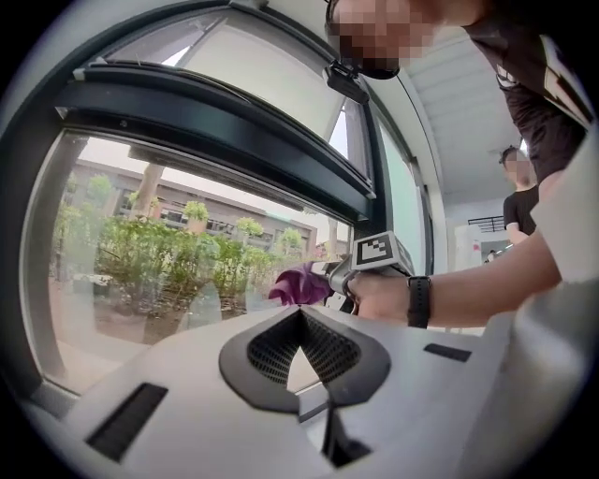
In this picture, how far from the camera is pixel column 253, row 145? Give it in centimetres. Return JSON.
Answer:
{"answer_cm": 20.4}
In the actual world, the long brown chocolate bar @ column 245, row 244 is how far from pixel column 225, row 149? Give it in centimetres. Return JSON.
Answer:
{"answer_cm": null}
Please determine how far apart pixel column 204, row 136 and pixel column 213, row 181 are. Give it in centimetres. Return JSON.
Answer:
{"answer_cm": 10.4}
